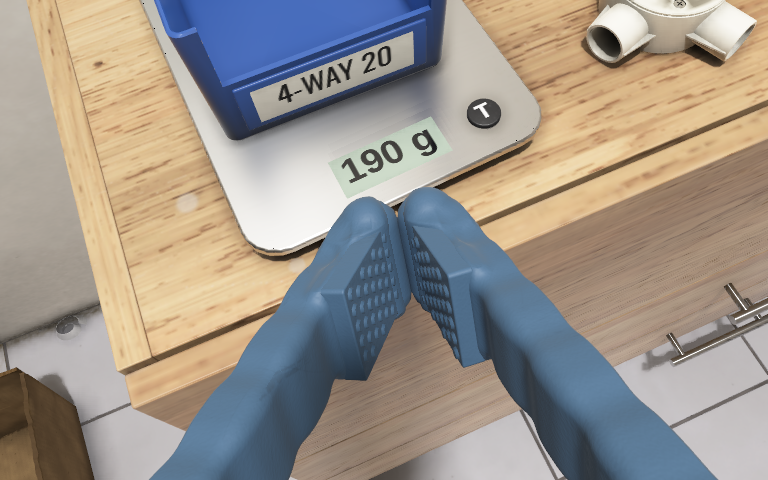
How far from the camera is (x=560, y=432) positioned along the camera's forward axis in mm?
104

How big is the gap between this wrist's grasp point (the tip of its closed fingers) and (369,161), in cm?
15.9

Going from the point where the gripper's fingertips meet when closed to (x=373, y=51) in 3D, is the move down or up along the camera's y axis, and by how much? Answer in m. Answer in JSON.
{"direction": "up", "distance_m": 0.093}

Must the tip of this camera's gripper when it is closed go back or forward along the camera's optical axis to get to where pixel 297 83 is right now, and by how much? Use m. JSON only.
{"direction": "forward", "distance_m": 0.136}

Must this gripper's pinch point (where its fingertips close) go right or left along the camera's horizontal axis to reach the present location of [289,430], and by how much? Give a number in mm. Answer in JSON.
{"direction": "left", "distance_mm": 24}

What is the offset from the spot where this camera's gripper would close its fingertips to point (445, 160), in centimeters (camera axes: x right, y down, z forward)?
(2.6, -4.1, 15.1)

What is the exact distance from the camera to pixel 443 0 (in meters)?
0.307

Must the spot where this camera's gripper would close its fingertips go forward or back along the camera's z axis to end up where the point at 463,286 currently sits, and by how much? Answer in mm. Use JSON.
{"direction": "back", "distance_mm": 41}

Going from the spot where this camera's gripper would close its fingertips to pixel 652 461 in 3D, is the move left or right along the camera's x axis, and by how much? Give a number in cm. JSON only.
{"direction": "right", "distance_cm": 3.0}

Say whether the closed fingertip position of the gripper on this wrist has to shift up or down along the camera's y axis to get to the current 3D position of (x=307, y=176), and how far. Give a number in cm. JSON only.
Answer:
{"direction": "up", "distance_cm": 3.3}

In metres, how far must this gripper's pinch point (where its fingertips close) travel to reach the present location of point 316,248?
0.160

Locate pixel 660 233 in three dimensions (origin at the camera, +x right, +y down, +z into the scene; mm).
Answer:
(182, -4, 423)

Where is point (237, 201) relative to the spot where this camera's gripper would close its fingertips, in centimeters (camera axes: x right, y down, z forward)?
(-8.0, -2.0, 14.8)

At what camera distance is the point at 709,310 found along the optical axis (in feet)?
2.896

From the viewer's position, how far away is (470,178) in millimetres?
343

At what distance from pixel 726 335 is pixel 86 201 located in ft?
2.862

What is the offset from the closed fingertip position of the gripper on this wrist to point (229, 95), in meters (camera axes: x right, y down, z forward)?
(-0.079, -0.069, 0.127)

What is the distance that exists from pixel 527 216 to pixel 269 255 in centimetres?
13.4

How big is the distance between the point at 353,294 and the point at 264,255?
0.200 m

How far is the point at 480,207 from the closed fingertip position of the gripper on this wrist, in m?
0.166
